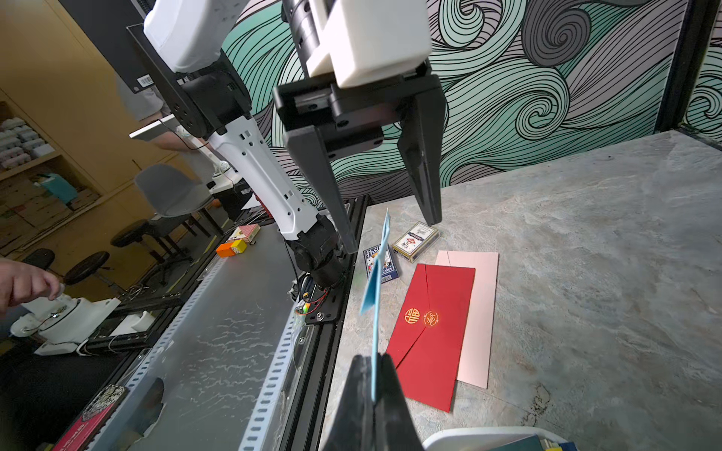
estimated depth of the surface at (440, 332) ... 0.391 m
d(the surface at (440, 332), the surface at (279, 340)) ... 0.303 m
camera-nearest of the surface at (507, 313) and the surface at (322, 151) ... The surface at (322, 151)
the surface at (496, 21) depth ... 0.520 m
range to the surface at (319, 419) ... 0.362 m
